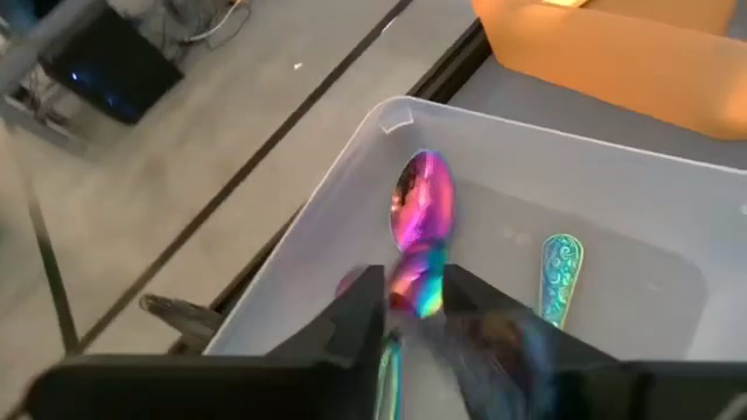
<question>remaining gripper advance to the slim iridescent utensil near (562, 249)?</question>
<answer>Approx. 8.6 cm</answer>
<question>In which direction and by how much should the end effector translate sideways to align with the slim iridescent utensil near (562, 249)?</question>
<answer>Right 8.8 cm</answer>
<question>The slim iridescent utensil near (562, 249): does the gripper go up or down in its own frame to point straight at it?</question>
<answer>Down</answer>
